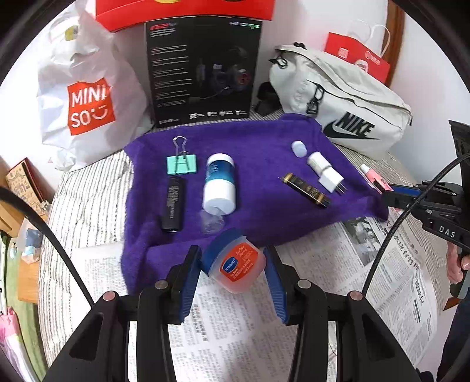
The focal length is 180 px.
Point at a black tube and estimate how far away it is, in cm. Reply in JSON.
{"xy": [173, 204], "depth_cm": 20.8}
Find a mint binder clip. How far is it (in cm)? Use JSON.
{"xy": [181, 167], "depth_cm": 24.9}
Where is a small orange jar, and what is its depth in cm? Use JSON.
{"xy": [238, 266], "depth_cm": 10.2}
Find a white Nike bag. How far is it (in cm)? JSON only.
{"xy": [338, 97], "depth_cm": 27.3}
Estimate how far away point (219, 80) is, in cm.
29.1
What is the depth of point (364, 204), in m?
0.205
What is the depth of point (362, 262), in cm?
18.9
